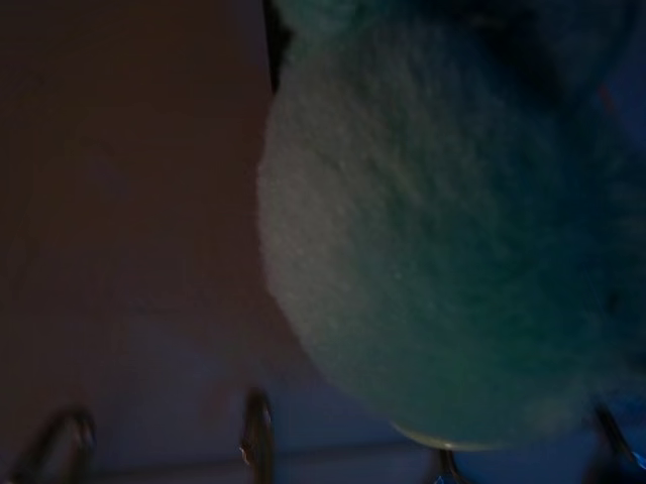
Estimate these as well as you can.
From the viewpoint, the metal hook at pixel (x=258, y=429) is farther than the teal fluff at pixel (x=435, y=233) by approximately 1.8 in.
Pixel (x=483, y=402) sits 3.0 in from the camera.
Pixel (x=358, y=338) has a depth from the camera of 3.2 in.
Along the camera's viewing axis, pixel (x=473, y=355) is 2.7 in out.
The metal hook at pixel (x=258, y=429) and the teal fluff at pixel (x=435, y=233) are 3.3 in apart.
Looking at pixel (x=555, y=248) and pixel (x=96, y=468), the one further back is pixel (x=96, y=468).
